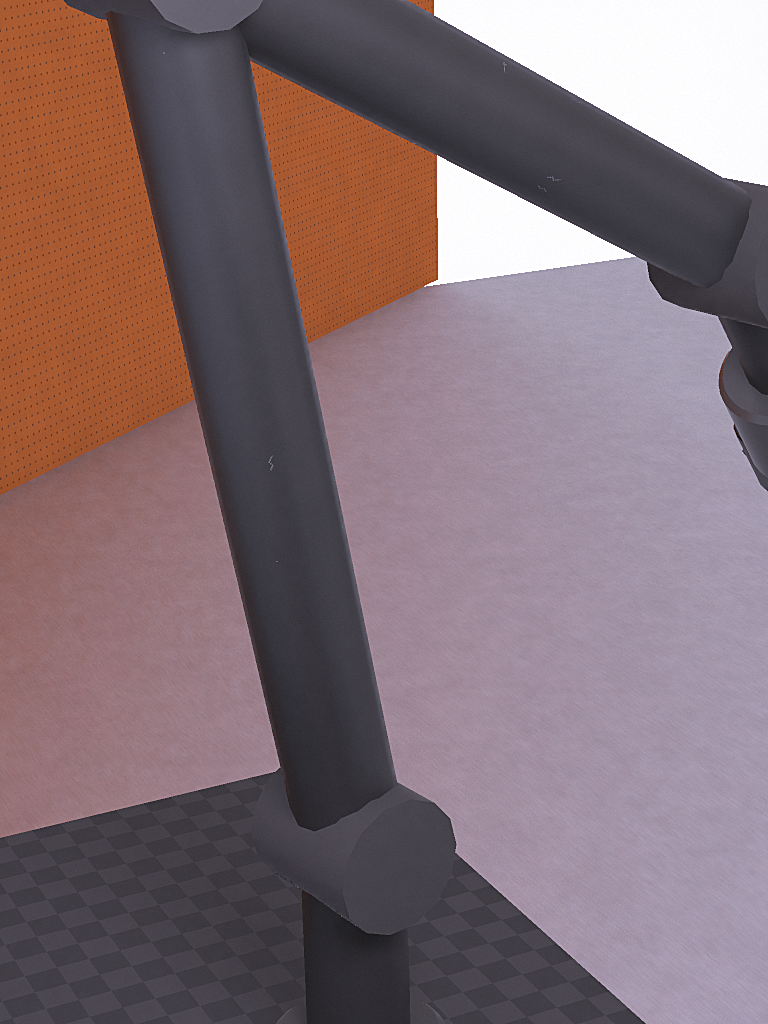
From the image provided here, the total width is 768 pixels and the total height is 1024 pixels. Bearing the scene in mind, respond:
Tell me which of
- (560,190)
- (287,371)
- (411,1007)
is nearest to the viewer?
(287,371)

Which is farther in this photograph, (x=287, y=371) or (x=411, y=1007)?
(x=411, y=1007)

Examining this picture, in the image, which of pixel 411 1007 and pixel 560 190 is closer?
pixel 560 190

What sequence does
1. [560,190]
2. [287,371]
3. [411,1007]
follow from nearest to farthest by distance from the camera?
1. [287,371]
2. [560,190]
3. [411,1007]

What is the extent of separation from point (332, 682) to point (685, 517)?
3092 millimetres

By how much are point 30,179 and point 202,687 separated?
50.19 inches

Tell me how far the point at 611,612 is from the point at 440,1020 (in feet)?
8.357

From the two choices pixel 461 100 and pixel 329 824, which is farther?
pixel 329 824

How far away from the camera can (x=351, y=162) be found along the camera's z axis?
5.149 meters

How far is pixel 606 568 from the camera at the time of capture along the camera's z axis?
3.642 m

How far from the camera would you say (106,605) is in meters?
3.536

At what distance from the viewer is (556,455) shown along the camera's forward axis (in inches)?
166.57

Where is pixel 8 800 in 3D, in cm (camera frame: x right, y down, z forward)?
(-50.9, 39.1, 288.0)

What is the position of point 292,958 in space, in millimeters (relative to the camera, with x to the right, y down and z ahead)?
(-45, 220, 1047)

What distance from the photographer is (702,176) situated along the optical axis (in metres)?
0.876

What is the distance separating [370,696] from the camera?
0.852 m

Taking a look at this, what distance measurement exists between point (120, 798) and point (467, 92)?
219.2 centimetres

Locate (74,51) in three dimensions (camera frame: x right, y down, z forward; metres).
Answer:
(-0.597, -0.888, 4.100)

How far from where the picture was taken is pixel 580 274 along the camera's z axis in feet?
18.640

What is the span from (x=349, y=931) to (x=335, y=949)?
1.1 cm

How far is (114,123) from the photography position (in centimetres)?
425.0

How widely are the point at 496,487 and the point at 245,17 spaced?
10.983ft

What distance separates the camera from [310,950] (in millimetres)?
899
